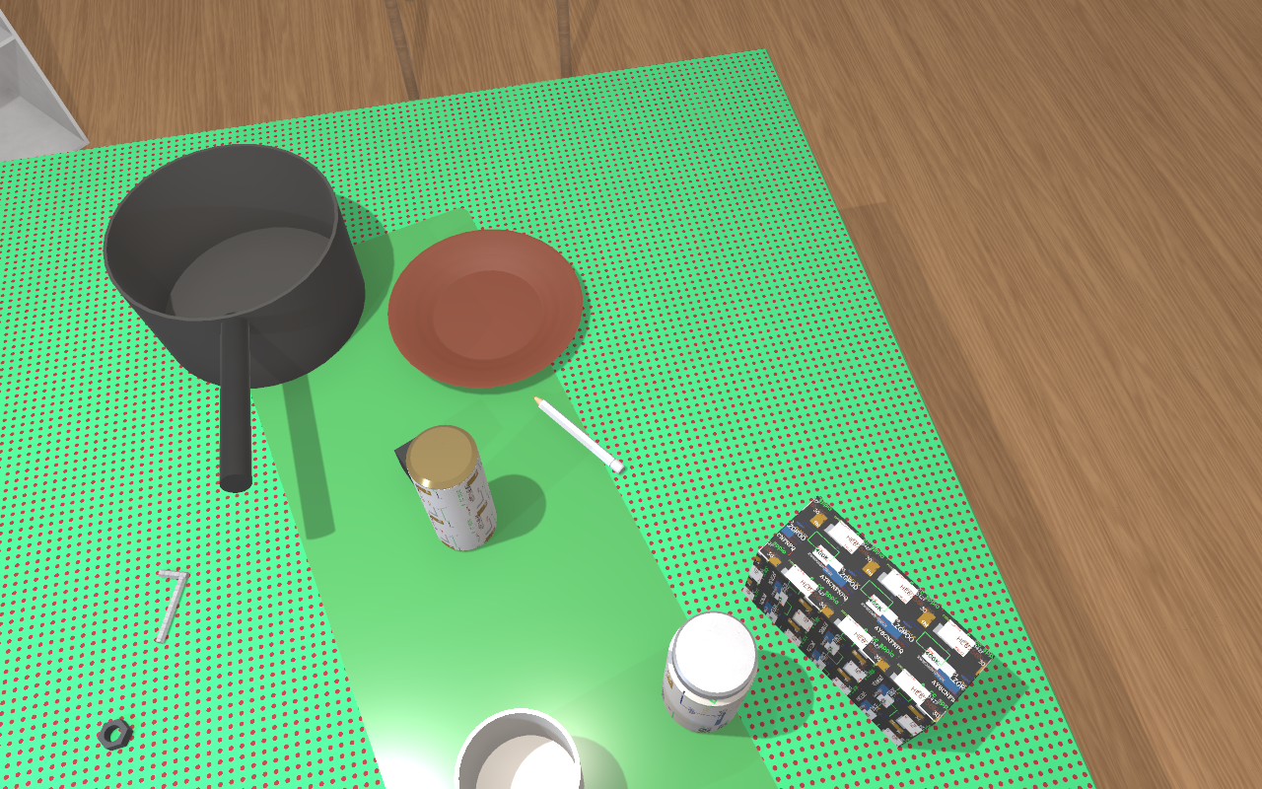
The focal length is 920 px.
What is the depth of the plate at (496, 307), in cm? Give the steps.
True span ≈ 18.5 cm
Edges: (387, 313), (581, 303)
Span in pixels = √((581 − 387)² + (313 − 303)²) = 194 px
Distance = focal length × true span ÷ span in pixels = 920 × 18.5 ÷ 194 = 87.7 cm
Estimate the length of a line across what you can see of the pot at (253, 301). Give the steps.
True span ≈ 18.1 cm
Edges: (166, 347), (353, 249)
Span in pixels = √((353 − 166)² + (347 − 249)²) = 211 px
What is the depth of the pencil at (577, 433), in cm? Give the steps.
True span ≈ 11.1 cm
Edges: (533, 395), (622, 471)
Span in pixels = √((622 − 533)² + (471 − 395)²) = 117 px
Distance = focal length × true span ÷ span in pixels = 920 × 11.1 ÷ 117 = 87.3 cm
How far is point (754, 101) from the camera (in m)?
1.058
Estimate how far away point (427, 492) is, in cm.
67.8
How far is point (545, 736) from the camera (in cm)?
69.7
